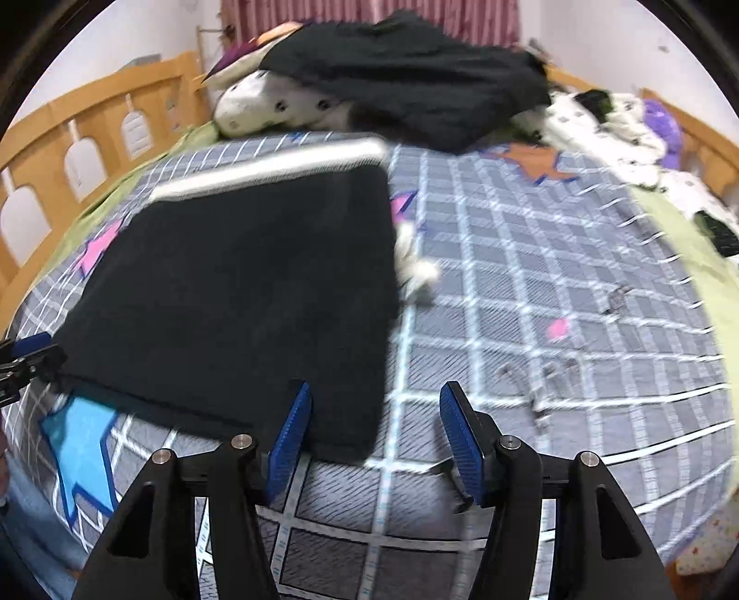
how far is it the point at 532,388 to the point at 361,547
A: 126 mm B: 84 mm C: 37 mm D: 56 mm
A: 126 mm
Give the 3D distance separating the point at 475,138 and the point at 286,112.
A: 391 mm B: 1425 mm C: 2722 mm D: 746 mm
A: 391 mm
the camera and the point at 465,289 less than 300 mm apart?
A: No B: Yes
B: Yes
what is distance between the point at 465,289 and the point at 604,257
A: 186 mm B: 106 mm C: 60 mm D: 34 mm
A: 186 mm
